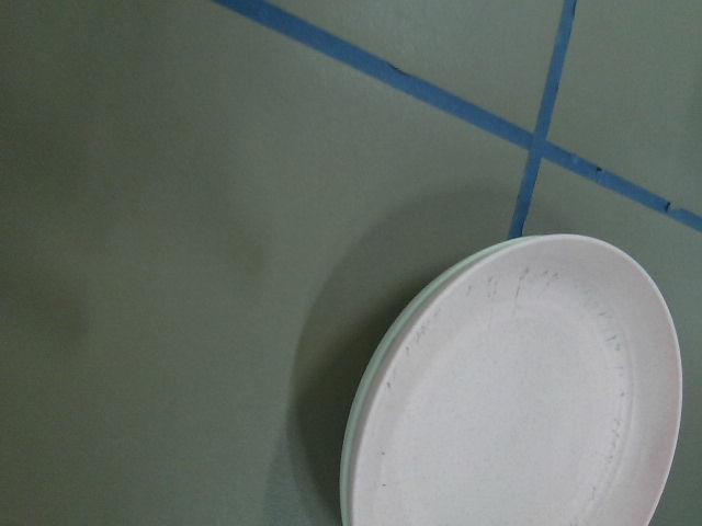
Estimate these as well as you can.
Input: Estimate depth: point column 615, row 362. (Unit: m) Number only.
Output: 0.309
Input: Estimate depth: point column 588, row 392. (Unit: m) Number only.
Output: 0.308
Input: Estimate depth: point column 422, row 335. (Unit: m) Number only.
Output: 0.234
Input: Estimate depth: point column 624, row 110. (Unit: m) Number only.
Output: 0.317
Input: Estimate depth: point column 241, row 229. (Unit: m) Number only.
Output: 0.224
